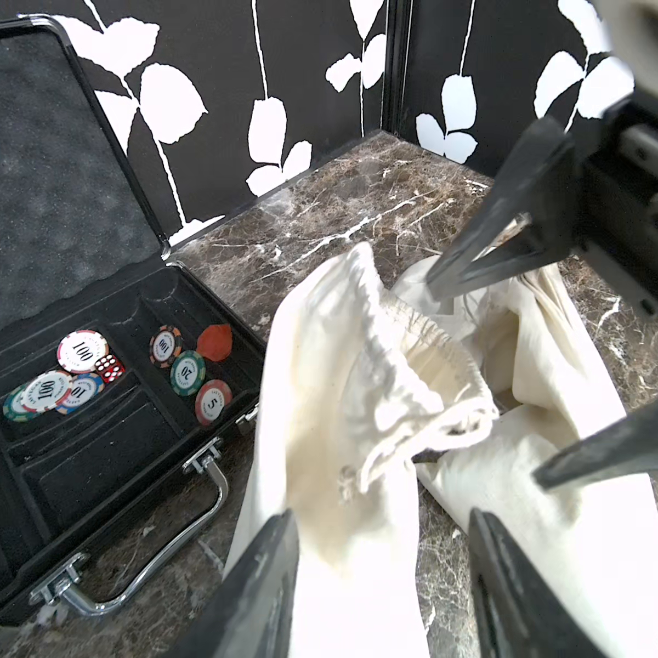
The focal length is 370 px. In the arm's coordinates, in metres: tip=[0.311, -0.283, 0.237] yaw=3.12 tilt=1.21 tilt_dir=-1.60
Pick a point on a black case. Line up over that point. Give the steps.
Black case: pixel (15, 243)
Where the gripper would land: (370, 625)
Offset right in the image ≈ -0.316 m
Offset up in the image ≈ 0.234 m
Image right, in the arm's axes = (cos(yaw), sin(yaw)) = (cos(3.12), sin(3.12)) = (-1.000, 0.022)
Image up, in the arm's axes = (-sin(yaw), cos(yaw)) = (-0.022, -1.000)
Move = offset right × image right + offset up × image up = -0.316 × (-1.000, 0.022) + 0.234 × (-0.022, -1.000) = (0.311, -0.241) m
New position = tip + move = (0.311, -0.283) + (0.311, -0.241) = (0.622, -0.524) m
Distance to move = √(0.311² + (-0.241)²) = 0.393 m
Already lined up (within 0.02 m)? 0.393 ≥ 0.02, so no
